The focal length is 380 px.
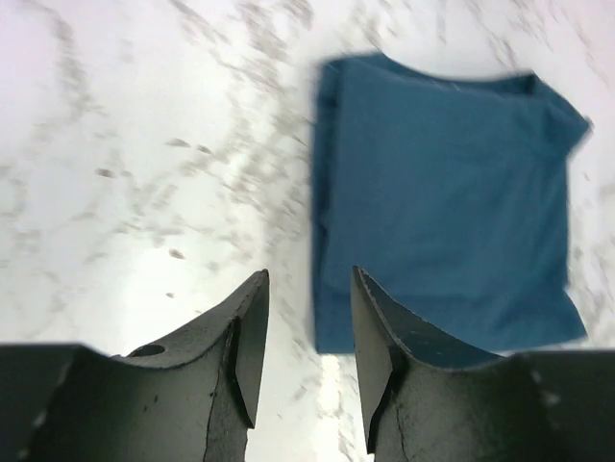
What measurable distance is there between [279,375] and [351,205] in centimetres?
15.7

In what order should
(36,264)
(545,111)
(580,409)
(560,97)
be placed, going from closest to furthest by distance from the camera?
(580,409)
(36,264)
(545,111)
(560,97)

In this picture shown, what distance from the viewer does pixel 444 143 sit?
1.066 ft

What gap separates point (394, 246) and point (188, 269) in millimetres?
174

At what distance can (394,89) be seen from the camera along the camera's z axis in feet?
1.01

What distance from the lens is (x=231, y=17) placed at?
1.068 feet

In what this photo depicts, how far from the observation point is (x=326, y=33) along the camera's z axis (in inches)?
13.52

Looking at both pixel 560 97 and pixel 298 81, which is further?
pixel 560 97

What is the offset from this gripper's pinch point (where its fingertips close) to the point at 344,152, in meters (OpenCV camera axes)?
(0.027, -0.083, 0.153)

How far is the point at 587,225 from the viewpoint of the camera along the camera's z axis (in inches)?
15.60

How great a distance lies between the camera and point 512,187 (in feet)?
1.14

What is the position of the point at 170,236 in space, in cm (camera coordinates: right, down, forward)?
(-11.7, 0.3, 30.8)

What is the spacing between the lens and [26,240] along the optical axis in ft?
0.94

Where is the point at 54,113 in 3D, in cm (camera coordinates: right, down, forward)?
(-20.4, -9.4, 29.3)

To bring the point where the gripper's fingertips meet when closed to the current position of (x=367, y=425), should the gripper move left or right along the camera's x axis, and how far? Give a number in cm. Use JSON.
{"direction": "right", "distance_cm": 1.7}

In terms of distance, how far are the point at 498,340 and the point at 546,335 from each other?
4.8cm

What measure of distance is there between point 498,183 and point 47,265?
1.265 ft

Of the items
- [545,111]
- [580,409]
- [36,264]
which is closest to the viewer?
[580,409]

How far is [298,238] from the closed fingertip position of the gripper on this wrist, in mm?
182

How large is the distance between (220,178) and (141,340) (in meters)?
0.15

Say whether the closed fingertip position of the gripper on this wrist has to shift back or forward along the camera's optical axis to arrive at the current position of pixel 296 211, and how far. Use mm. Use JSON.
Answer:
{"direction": "forward", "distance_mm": 182}

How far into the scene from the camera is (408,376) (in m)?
0.06

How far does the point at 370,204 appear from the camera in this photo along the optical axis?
31.4 centimetres

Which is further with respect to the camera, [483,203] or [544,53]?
[544,53]

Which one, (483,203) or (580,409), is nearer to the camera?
(580,409)

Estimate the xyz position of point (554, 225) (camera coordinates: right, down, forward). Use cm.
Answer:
(23.1, -0.6, 35.6)

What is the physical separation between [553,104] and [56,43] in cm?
45.2
